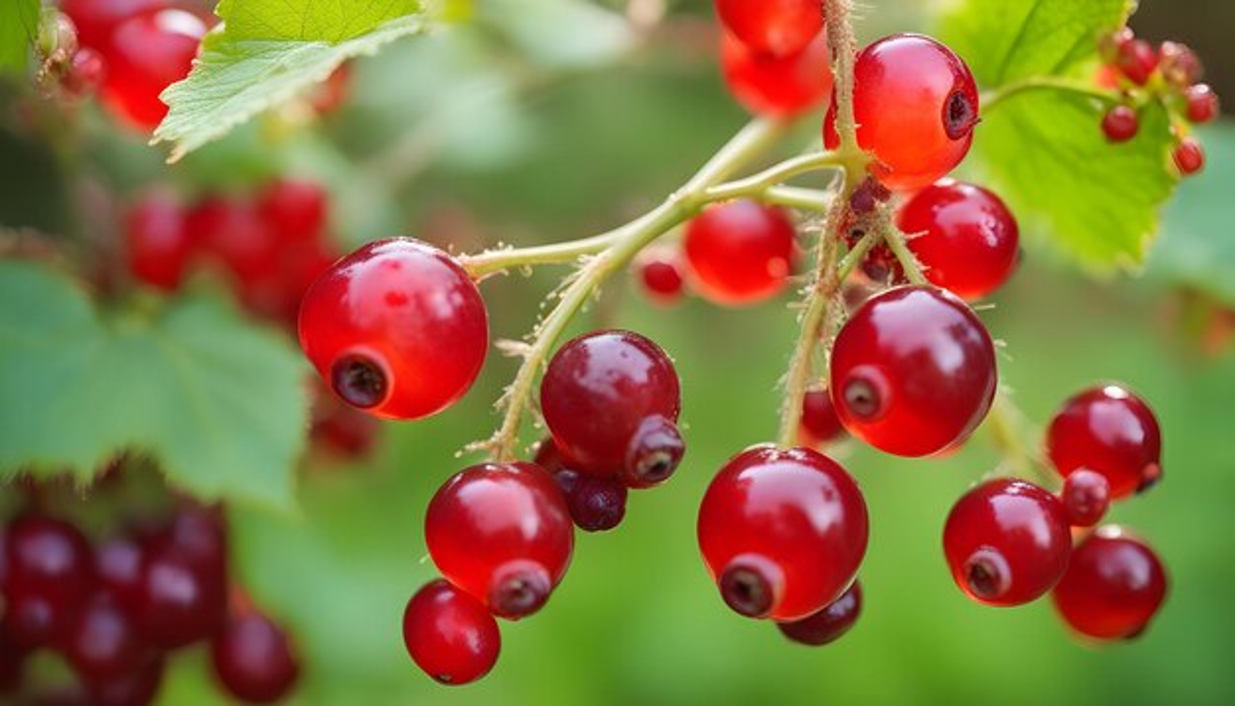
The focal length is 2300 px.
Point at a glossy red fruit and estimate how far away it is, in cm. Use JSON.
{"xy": [395, 330], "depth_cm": 12.1}
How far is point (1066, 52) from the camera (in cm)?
14.7
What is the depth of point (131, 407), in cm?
17.9
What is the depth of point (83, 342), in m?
0.181
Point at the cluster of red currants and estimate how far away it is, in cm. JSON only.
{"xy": [1157, 85], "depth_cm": 14.2}
